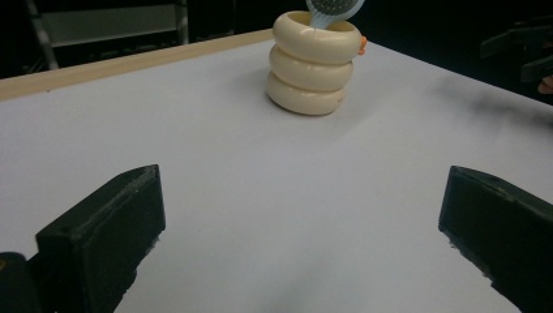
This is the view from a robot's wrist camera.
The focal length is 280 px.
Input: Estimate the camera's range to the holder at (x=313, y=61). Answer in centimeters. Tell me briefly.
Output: In this image, the depth of the holder at (x=313, y=61) is roughly 30.3 centimeters.
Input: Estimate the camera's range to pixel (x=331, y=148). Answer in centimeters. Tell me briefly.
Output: In this image, the depth of pixel (x=331, y=148) is roughly 30.7 centimeters.
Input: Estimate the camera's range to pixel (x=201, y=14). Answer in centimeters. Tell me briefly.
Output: In this image, the depth of pixel (x=201, y=14) is roughly 211.6 centimeters.
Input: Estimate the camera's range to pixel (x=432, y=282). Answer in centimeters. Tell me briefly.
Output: In this image, the depth of pixel (x=432, y=282) is roughly 20.1 centimeters.
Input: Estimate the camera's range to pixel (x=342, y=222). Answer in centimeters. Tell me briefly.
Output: In this image, the depth of pixel (x=342, y=222) is roughly 23.0 centimeters.
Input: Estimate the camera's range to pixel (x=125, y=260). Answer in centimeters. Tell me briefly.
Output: In this image, the depth of pixel (x=125, y=260) is roughly 6.7 centimeters.
